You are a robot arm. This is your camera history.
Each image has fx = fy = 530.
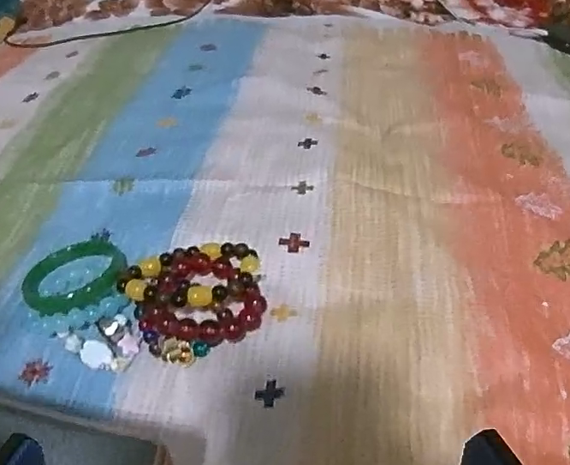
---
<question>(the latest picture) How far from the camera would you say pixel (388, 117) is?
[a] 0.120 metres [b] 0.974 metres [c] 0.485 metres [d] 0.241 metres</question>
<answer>[c] 0.485 metres</answer>
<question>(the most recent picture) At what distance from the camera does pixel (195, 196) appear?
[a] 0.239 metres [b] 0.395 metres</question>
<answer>[b] 0.395 metres</answer>
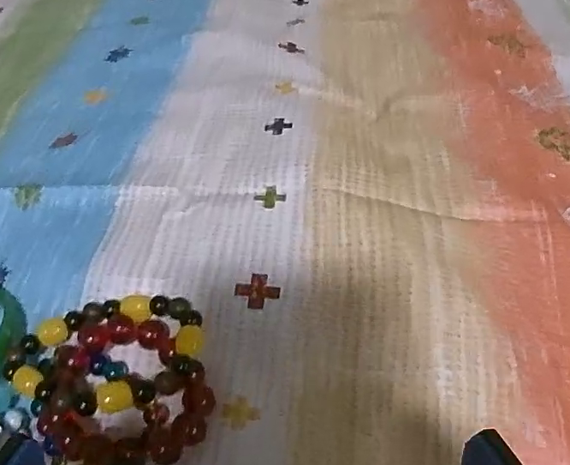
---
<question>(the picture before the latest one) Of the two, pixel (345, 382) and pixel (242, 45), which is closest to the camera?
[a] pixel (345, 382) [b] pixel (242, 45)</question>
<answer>[a] pixel (345, 382)</answer>
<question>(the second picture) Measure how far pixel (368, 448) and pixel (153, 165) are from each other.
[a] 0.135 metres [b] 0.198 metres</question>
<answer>[b] 0.198 metres</answer>
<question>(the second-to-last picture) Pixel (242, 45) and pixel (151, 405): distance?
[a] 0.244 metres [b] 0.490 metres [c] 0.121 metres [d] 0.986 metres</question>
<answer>[b] 0.490 metres</answer>
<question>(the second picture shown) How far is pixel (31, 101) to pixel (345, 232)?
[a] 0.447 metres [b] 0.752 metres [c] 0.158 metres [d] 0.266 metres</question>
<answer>[d] 0.266 metres</answer>
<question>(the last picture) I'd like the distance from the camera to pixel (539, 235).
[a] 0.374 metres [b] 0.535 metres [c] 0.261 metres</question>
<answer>[c] 0.261 metres</answer>
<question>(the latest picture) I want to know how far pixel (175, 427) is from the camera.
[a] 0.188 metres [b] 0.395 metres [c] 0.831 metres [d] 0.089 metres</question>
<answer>[a] 0.188 metres</answer>
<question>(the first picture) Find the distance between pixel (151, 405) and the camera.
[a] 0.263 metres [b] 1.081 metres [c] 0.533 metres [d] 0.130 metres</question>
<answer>[a] 0.263 metres</answer>
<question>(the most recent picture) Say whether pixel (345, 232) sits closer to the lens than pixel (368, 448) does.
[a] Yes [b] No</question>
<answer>[b] No</answer>
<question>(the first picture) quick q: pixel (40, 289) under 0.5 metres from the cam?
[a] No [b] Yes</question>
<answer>[b] Yes</answer>
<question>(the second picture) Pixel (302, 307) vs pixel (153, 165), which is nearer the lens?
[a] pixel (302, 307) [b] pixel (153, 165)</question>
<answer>[a] pixel (302, 307)</answer>
